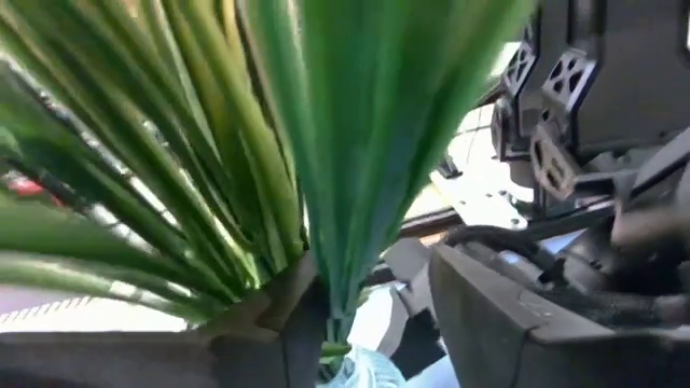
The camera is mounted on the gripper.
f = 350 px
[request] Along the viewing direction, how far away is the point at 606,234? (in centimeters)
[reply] 17.1
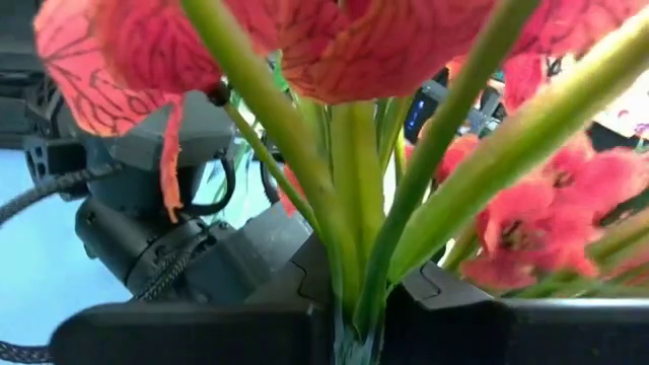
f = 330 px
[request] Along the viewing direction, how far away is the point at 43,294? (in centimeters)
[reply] 27.9
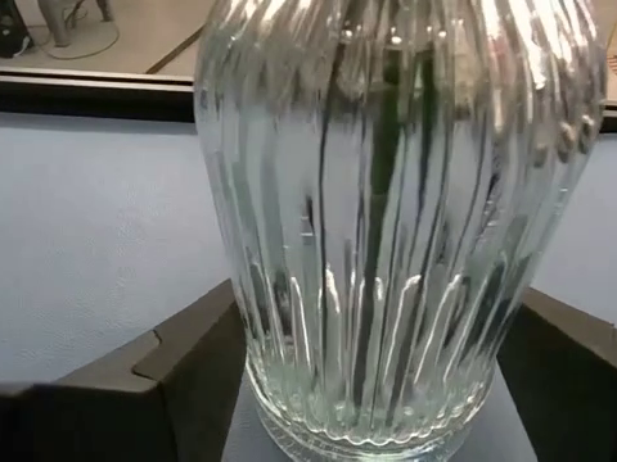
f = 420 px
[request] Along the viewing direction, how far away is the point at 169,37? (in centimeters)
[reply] 295.1
